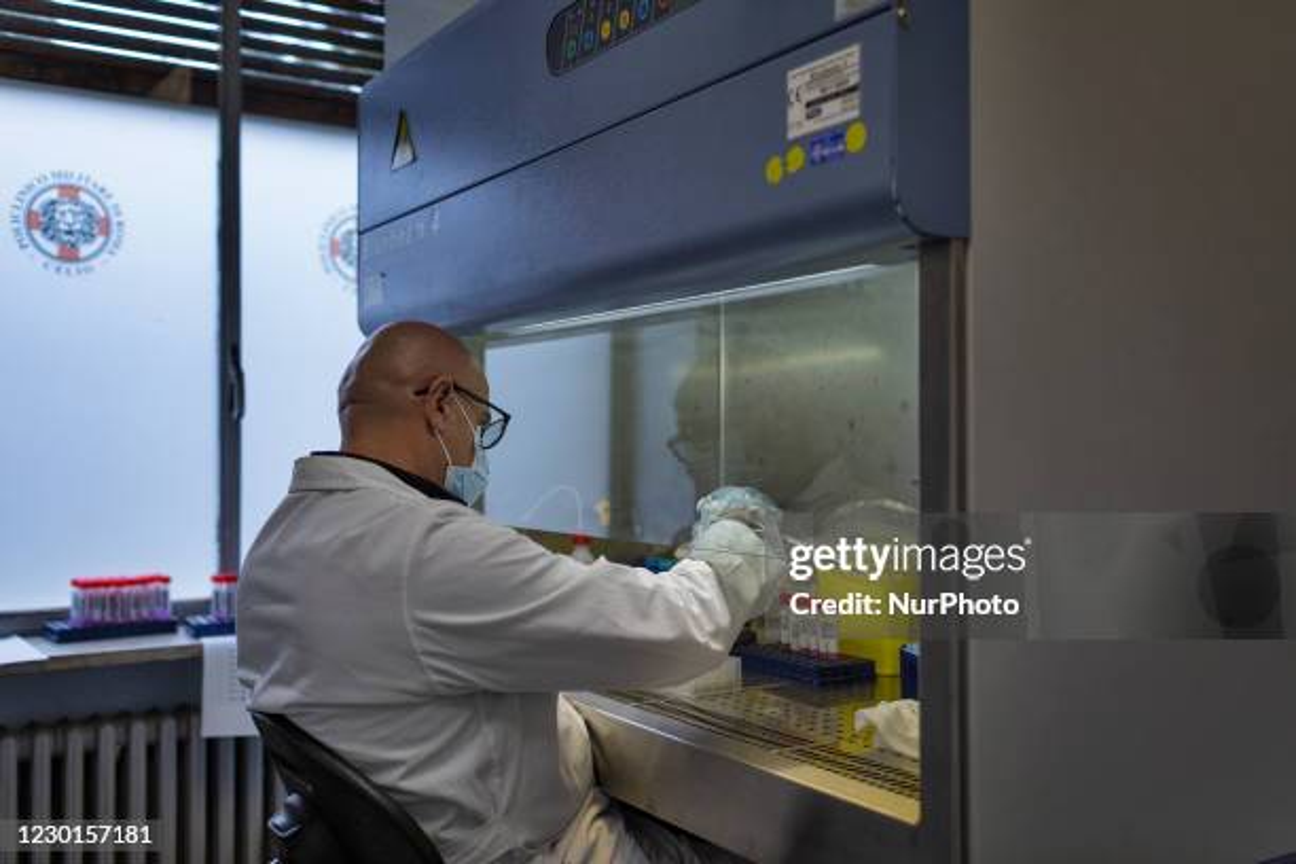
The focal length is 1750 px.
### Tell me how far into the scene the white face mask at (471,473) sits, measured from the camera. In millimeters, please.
2205 mm.

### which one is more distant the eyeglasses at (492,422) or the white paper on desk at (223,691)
The white paper on desk.

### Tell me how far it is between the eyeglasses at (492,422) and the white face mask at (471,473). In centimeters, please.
7.4 cm.

